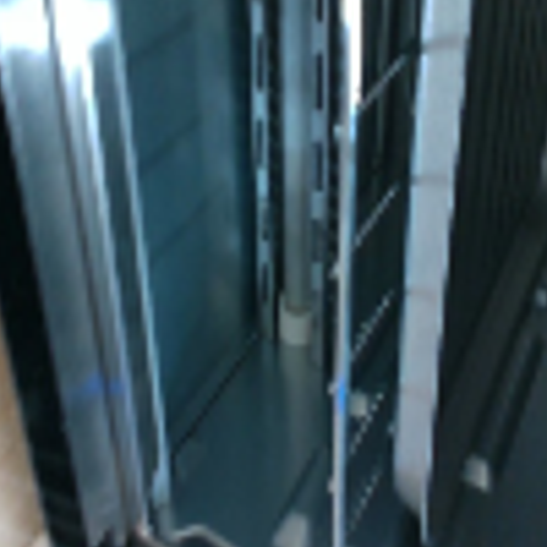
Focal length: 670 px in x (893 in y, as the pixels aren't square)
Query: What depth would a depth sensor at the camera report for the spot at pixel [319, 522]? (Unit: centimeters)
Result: 23.1
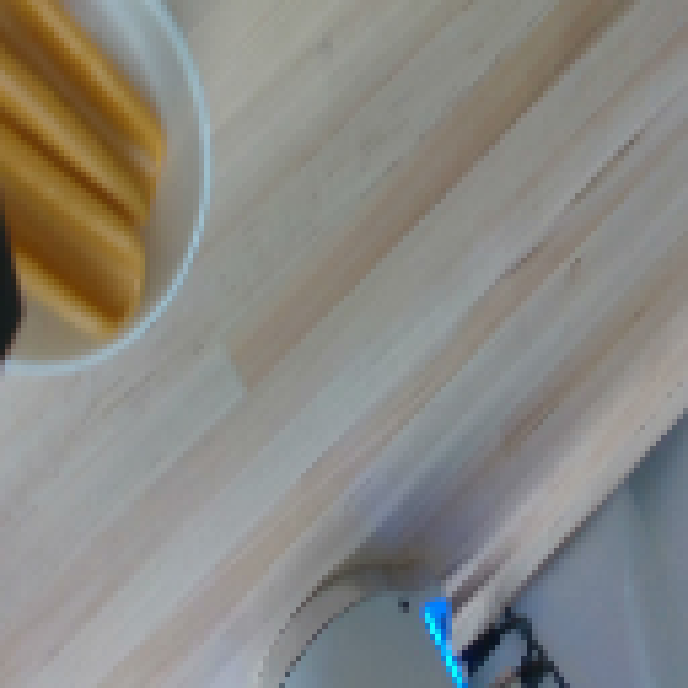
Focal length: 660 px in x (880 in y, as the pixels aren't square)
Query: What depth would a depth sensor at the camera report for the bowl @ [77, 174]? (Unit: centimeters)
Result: 24.4
